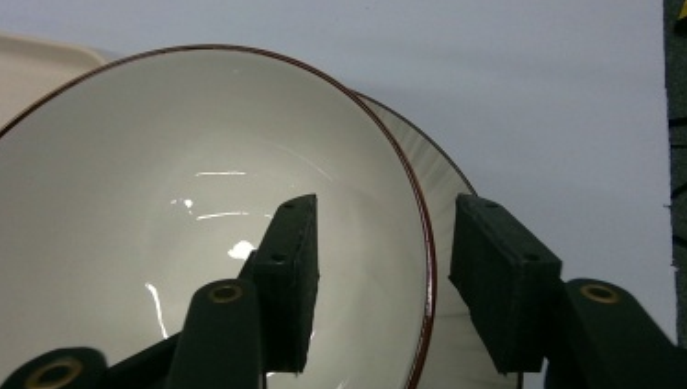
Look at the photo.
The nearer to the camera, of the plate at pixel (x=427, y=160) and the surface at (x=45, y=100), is the surface at (x=45, y=100).
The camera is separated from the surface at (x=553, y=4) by 0.191 m.
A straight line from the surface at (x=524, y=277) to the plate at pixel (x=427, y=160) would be 0.076 m long.
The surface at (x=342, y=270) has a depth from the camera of 0.146 m.
